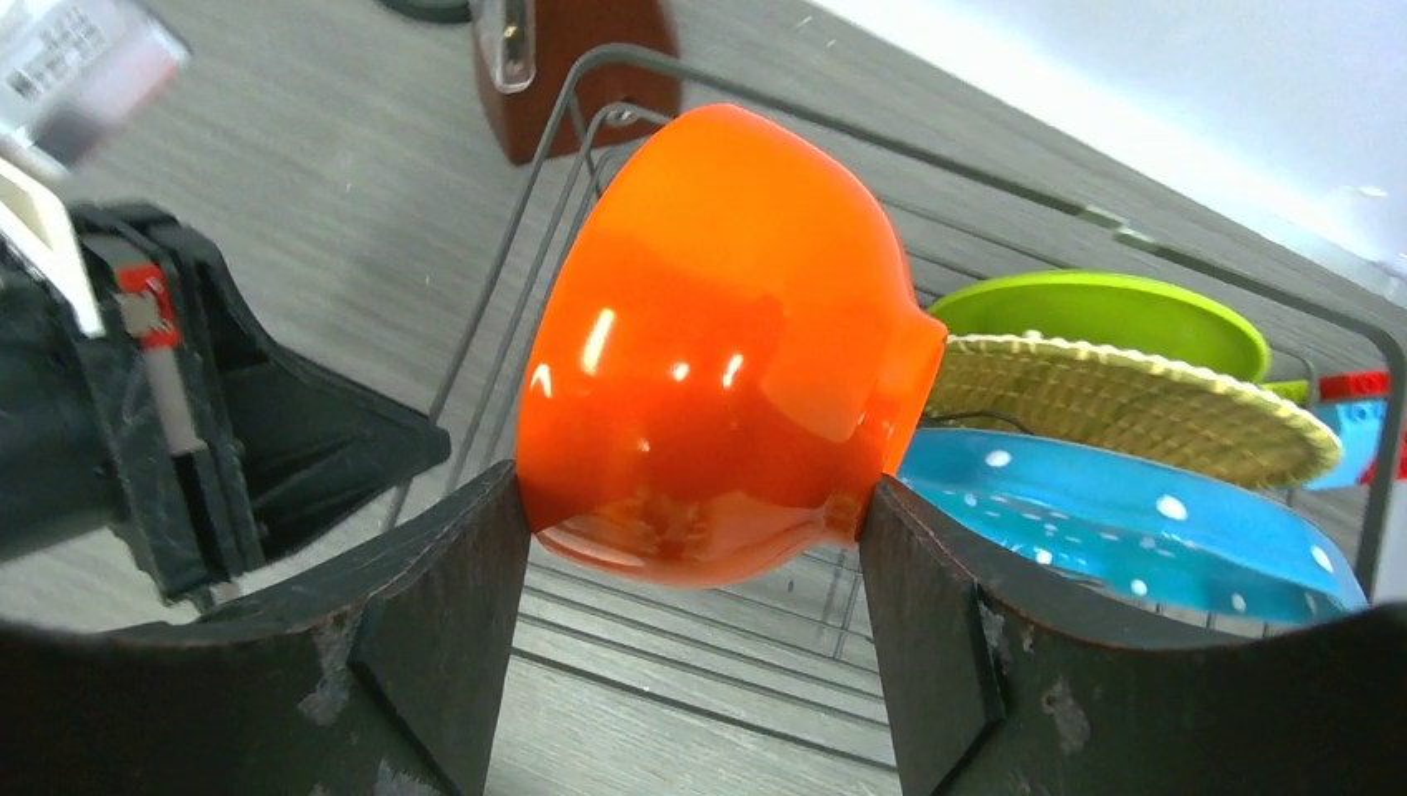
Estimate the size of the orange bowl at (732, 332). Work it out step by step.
Actual size ≈ 9.2 cm
Edge pixels: (639, 580), (822, 153)
Size in the image = sqrt((822 - 639)^2 + (580 - 153)^2) = 465 px
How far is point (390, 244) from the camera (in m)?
0.40
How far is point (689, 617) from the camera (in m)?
0.39
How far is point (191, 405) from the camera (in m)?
0.18
